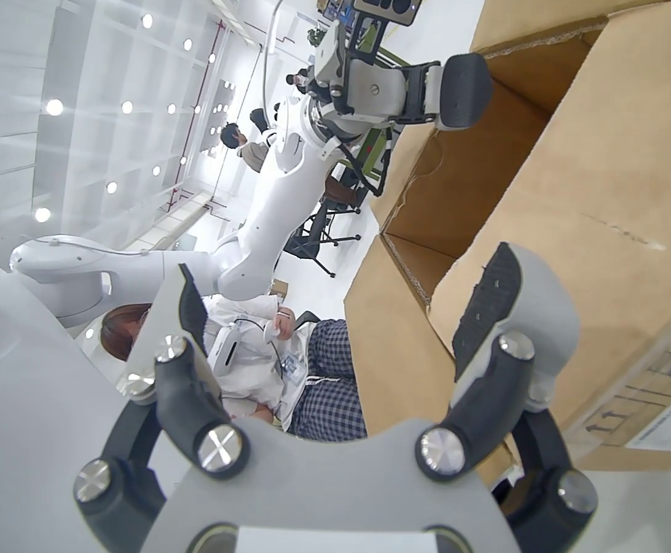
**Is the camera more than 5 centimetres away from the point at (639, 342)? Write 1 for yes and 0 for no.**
1

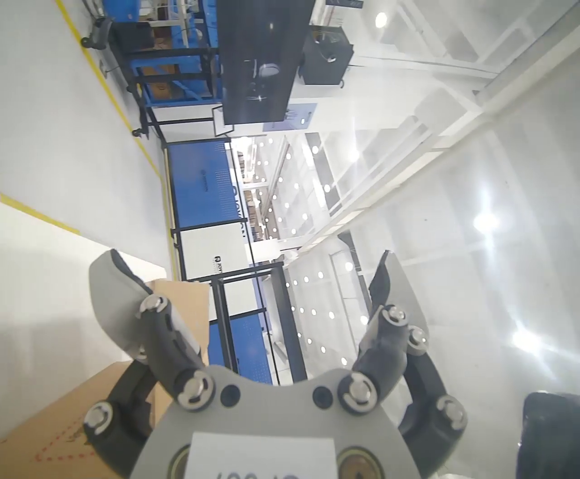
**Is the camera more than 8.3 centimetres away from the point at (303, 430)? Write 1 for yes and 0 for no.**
0

